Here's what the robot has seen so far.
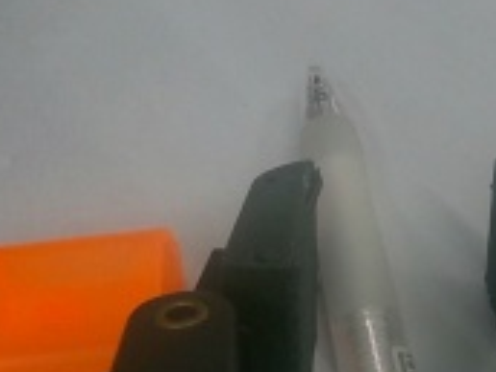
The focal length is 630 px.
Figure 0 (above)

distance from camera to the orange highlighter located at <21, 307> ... 98 mm
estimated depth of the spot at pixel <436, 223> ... 111 mm
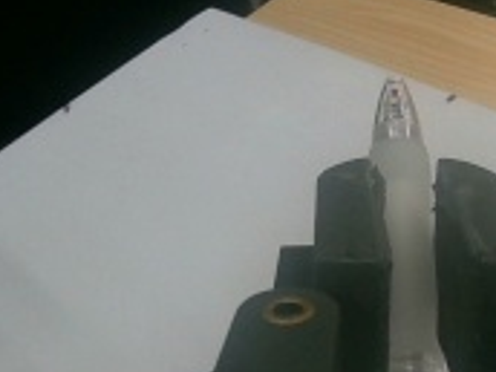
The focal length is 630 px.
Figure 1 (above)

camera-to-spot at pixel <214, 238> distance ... 306 mm
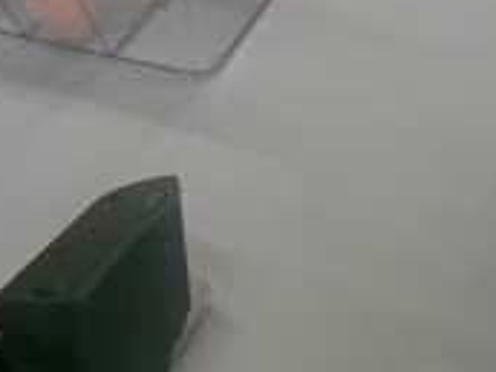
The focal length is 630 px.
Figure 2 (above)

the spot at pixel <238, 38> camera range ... 236 mm
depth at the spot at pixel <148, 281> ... 85 mm
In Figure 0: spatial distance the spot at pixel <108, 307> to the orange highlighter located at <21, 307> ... 13 mm
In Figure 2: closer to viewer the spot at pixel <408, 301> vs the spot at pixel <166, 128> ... the spot at pixel <408, 301>
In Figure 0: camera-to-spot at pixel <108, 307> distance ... 96 mm
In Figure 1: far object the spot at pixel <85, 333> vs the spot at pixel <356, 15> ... the spot at pixel <356, 15>
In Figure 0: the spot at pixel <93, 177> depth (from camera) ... 130 mm
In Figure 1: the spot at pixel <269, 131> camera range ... 350 mm
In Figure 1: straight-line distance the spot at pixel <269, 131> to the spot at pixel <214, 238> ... 75 mm
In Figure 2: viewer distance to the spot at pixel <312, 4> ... 240 mm
